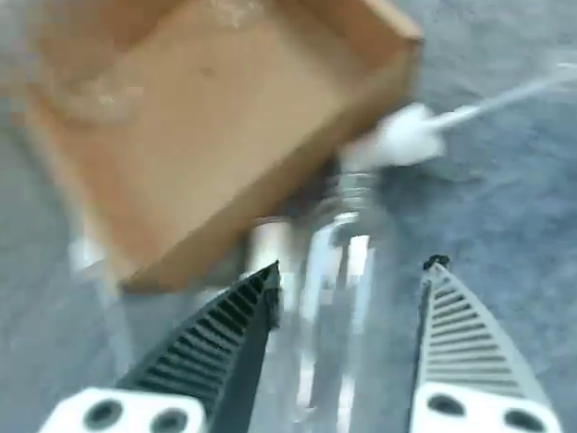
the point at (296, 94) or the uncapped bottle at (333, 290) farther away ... point at (296, 94)
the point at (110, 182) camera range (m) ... 0.22
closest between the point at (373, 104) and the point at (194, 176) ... point at (373, 104)
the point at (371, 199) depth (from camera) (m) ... 0.19
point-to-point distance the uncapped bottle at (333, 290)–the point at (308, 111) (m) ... 0.09
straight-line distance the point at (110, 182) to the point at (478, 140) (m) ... 0.19
